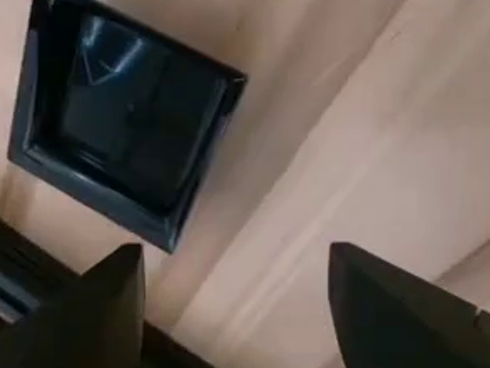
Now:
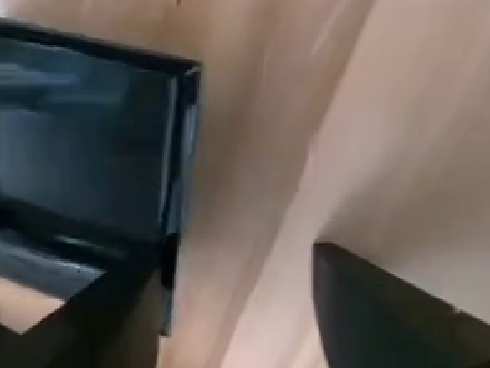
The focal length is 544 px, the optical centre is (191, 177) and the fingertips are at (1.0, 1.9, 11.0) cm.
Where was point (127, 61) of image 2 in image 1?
[192, 59]
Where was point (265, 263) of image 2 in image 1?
[254, 212]
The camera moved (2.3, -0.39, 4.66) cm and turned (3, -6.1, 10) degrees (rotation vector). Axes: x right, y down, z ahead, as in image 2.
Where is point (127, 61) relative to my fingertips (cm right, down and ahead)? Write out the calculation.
In image 1: (192, 59)
Lens distortion: small
Corrected for the turn = (192, 59) rotated by (-3, 6.1, -10) degrees = (232, 85)
Disparity in x = 232 - 127 = 105 px
Pixels from centre = 232 - 191 = 41 px
Depth = (focal length * move right - pixels from centre * move ahead) / disparity = (544 * 2.3 - 41 * 4.66) / 105 = (1251.2 - 191.06) / 105 = 1060.14 / 105 = 10.1 cm
Right of the camera = (x - centre x) * depth / focal length = (127 - 191) * 10.1 / 544 = -1.2 cm
Down from the camera = (y - centre y) * depth / focal length = (61 - 177) * 10.1 / 544 = -2.2 cm
Offset = (right, down, depth) - fingertips = (-1.2, -2.2, 10.1) - (1.0, 1.9, 11.0) = (-2.2, -4.1, -0.9) cm
Between the fingers? no
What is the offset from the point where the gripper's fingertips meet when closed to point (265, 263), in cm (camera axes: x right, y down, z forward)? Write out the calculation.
In image 1: (254, 212)
Lens distortion: small
Corrected for the turn = (254, 212) rotated by (-3, 6.1, -10) degrees = (322, 225)
Disparity in x = 322 - 265 = 57 px
Pixels from centre = 322 - 191 = 131 px
Depth = (focal length * move right - pixels from centre * move ahead) / disparity = (544 * 2.3 - 131 * 4.66) / 57 = (1251.2 - 610.46) / 57 = 640.74 / 57 = 11.2 cm
Right of the camera = (x - centre x) * depth / focal length = (265 - 191) * 11.2 / 544 = 1.5 cm
Down from the camera = (y - centre y) * depth / focal length = (263 - 177) * 11.2 / 544 = 1.8 cm
Offset = (right, down, depth) - fingertips = (1.5, 1.8, 11.2) - (1.0, 1.9, 11.0) = (0.5, -0.1, 0.2) cm
Between the fingers? yes
